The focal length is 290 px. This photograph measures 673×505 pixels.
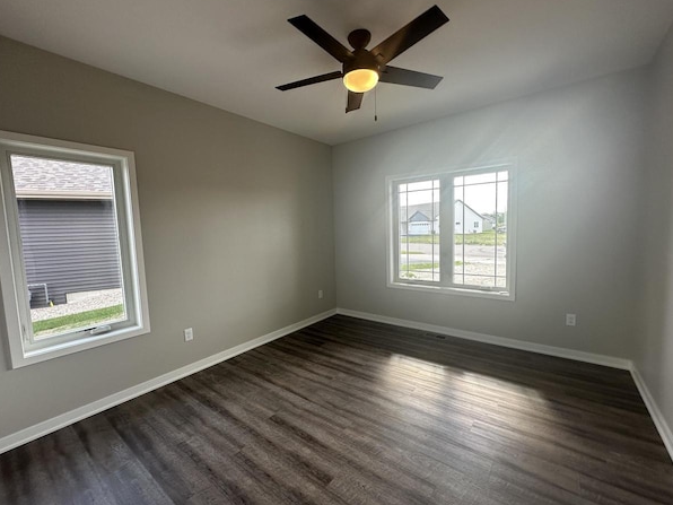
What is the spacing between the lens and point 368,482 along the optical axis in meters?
1.64

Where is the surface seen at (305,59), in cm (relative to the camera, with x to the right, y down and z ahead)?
(-24, -150, 228)

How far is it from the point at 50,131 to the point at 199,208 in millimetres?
1195

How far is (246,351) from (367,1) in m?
3.41

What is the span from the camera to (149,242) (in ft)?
8.78

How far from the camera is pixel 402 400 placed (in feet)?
7.89

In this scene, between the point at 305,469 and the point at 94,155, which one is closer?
the point at 305,469

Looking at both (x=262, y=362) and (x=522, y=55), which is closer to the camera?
(x=522, y=55)

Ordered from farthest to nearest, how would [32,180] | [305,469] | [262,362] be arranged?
[262,362], [32,180], [305,469]

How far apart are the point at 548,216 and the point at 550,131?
85 centimetres

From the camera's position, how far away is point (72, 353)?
225cm

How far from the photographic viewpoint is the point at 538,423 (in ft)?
6.80

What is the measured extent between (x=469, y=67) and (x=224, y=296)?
128 inches

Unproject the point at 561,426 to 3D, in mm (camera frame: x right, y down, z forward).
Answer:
(1578, 1220, 2033)

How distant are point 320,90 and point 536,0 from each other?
171cm

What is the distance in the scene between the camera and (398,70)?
1.90 metres

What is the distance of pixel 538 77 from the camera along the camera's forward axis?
266cm

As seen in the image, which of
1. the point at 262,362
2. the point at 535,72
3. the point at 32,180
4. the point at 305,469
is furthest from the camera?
the point at 262,362

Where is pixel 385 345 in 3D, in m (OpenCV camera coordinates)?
(0.60, 1.13, 3.53)

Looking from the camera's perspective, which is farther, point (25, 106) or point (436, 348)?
point (436, 348)

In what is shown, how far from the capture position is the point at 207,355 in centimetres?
313

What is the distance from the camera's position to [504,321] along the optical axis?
3.34 m

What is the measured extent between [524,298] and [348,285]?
2.41 m
